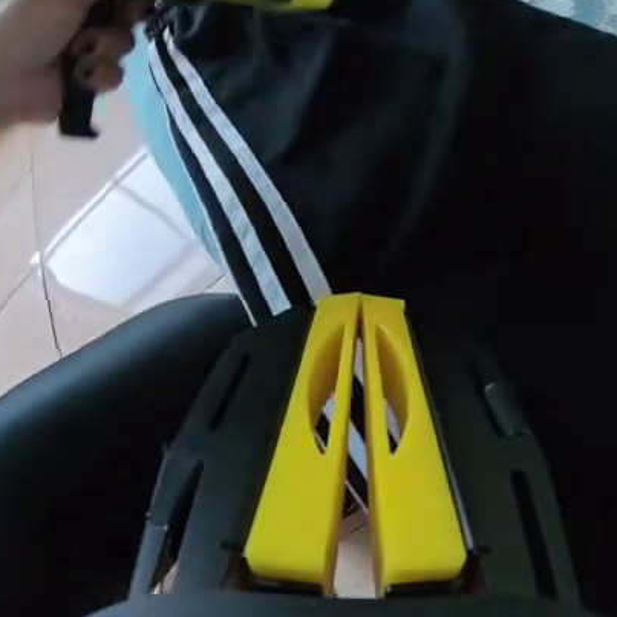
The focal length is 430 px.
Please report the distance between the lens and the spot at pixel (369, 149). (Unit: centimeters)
It's about 27.9 centimeters away.
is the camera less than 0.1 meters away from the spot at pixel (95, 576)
No
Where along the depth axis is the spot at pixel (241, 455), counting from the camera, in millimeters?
Depth: 76 millimeters.
